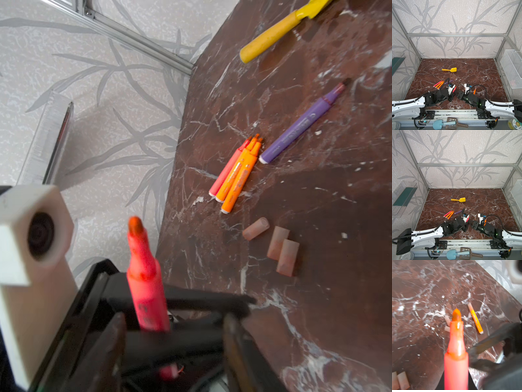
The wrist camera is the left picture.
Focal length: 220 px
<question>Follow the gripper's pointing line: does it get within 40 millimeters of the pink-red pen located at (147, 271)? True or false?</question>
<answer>true</answer>
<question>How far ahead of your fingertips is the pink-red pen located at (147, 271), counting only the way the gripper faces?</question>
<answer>about 0.9 centimeters</answer>
